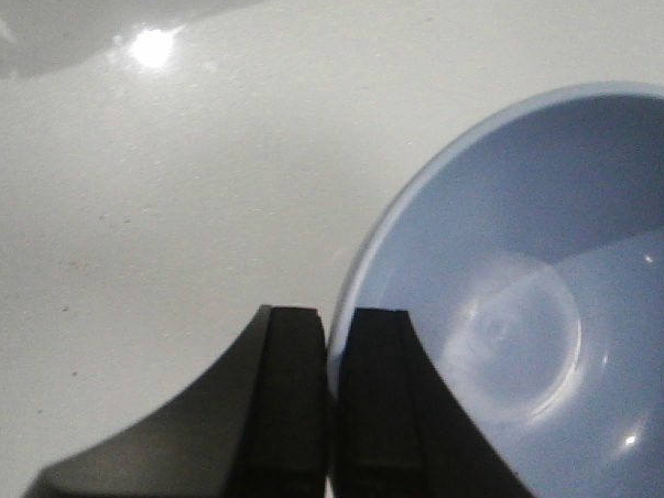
Compute the depth of the surface at <623, 280> in camera coordinates.
The camera is separated from the surface at <623, 280> by 16.4 cm.

Depth-wise, which is further back, the surface at <101, 493> or the surface at <493, 278>?
Seen from the camera, of the surface at <101, 493> and the surface at <493, 278> the further one is the surface at <493, 278>.

distance from the surface at <493, 278> to the surface at <513, 257>?
The straight-line distance between the surface at <493, 278> and the surface at <513, 257> is 0.9 cm.

